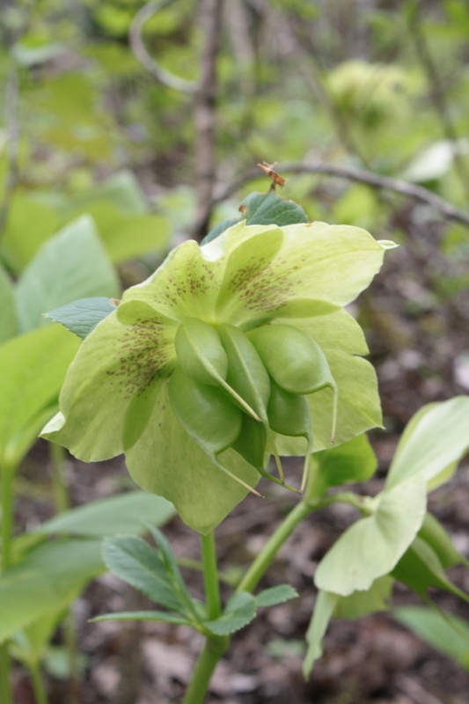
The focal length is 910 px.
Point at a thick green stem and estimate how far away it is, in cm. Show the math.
Position in the image: (273, 546)
Opposite edges: (241, 590), (305, 503)
Apparent span = √((305 - 241)² + (590 - 503)²) = 108 px
True span ≈ 1.9 cm
Distance from the camera = focal length · true span / apparent span = 910 · 1.9 / 108 = 16.0 cm
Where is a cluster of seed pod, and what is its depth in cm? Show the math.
Position in the image: (246, 390)
Opposite edges: (176, 367), (334, 420)
Apparent span = √((334 - 176)² + (420 - 367)²) = 167 px
True span ≈ 2.4 cm
Distance from the camera = focal length · true span / apparent span = 910 · 2.4 / 167 = 13.1 cm
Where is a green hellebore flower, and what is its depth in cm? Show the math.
Position in the image: (216, 298)
Opposite edges: (76, 457), (388, 243)
Apparent span = √((388 - 76)² + (457 - 243)²) = 378 px
True span ≈ 5.8 cm
Distance from the camera = focal length · true span / apparent span = 910 · 5.8 / 378 = 14.0 cm
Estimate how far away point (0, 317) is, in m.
0.20
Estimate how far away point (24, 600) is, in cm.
17.2
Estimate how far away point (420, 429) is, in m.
0.17
